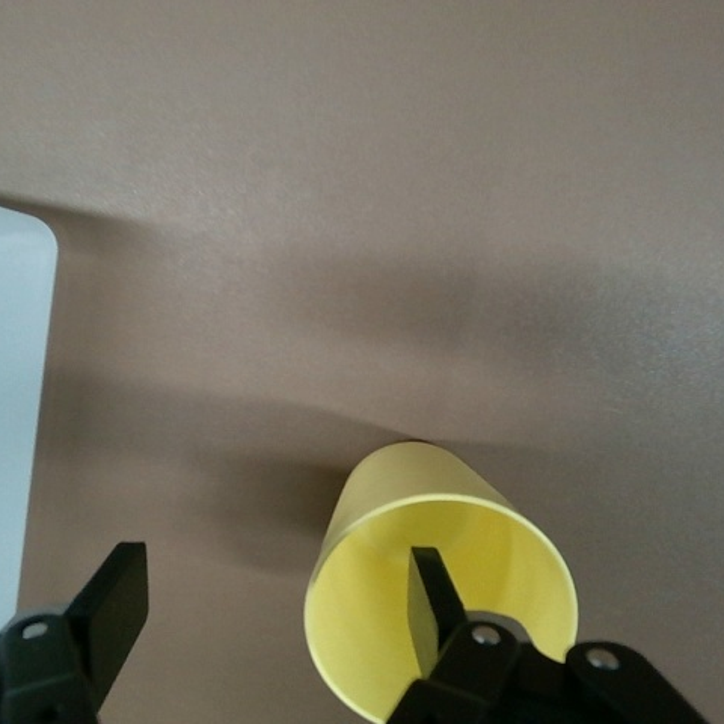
Looking at the wrist camera feed, what's the up/down separation between the yellow cup and the gripper's pointing line?
[a] up by 28 mm [b] down by 28 mm
Answer: a
For alignment with the yellow cup, would you move the gripper left or right?
[a] left [b] right
Answer: b
